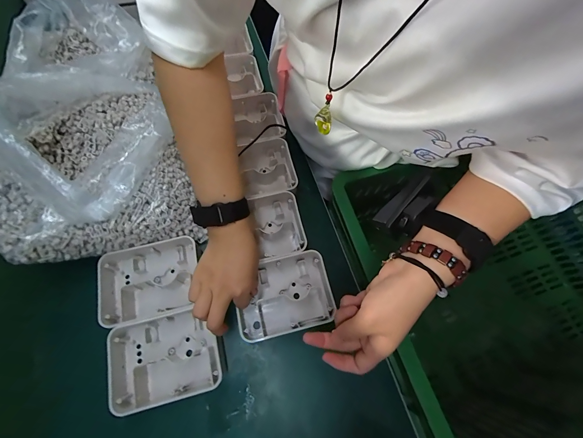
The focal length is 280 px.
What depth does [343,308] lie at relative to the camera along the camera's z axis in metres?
0.290

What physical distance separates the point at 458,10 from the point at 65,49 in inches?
25.94

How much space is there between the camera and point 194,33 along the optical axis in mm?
240

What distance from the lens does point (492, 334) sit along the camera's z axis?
76.6 centimetres

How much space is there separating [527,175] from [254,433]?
0.411 metres

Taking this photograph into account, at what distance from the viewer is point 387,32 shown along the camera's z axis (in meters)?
0.176

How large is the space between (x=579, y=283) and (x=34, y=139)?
3.891ft

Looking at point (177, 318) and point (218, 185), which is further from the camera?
point (177, 318)

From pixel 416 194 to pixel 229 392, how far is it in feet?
1.096

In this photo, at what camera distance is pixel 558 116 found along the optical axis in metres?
0.160

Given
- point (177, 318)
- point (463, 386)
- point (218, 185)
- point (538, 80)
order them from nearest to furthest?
1. point (538, 80)
2. point (218, 185)
3. point (177, 318)
4. point (463, 386)

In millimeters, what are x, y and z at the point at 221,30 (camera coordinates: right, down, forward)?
(-63, -170, 252)

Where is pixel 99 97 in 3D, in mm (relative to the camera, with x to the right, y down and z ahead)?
(-305, -193, 446)

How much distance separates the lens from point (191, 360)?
367 mm

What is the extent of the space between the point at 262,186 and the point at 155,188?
0.536 feet

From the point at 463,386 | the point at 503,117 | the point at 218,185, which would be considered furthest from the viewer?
the point at 463,386

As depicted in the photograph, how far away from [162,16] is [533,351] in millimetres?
1057

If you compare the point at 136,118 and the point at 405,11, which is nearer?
the point at 405,11

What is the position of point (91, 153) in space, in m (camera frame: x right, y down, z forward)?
(-0.308, -0.100, 0.431)

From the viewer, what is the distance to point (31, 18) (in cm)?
48.0

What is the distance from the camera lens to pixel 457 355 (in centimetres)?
73.4

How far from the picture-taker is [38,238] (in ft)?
1.054

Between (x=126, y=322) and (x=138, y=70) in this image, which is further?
(x=138, y=70)
